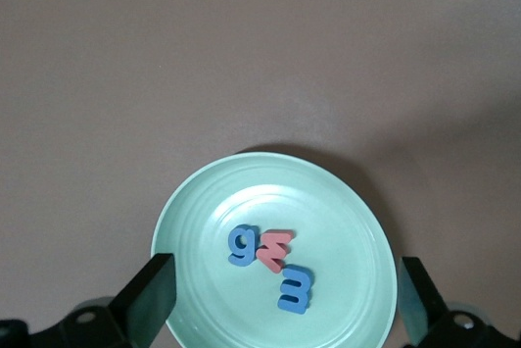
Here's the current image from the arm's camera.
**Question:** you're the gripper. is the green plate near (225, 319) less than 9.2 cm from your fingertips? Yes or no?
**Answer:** No.

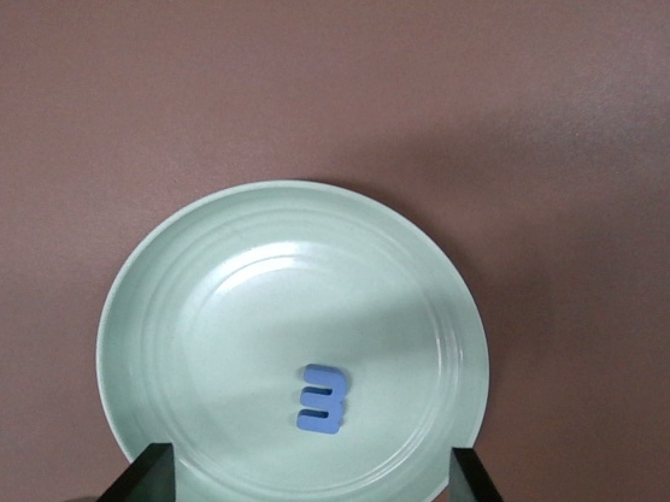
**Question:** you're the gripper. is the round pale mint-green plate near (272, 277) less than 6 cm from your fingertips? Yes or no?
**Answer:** No.

